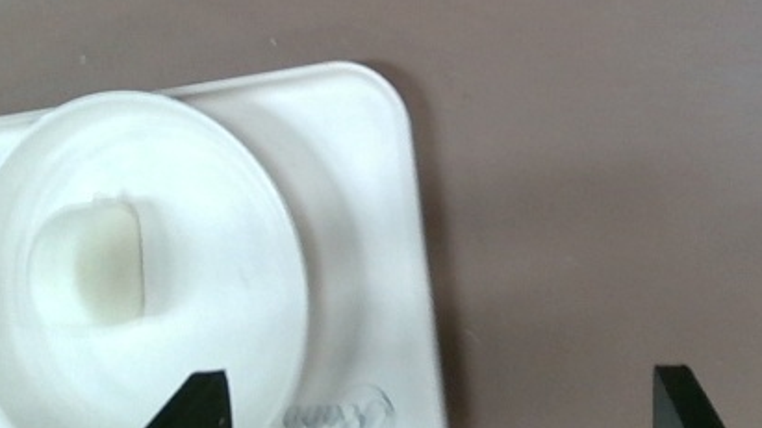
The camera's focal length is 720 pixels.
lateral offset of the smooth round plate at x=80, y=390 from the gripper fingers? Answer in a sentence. The left-right offset of the smooth round plate at x=80, y=390 with respect to the end effector is 204 mm left.
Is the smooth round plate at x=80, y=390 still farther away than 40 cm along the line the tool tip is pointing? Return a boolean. false
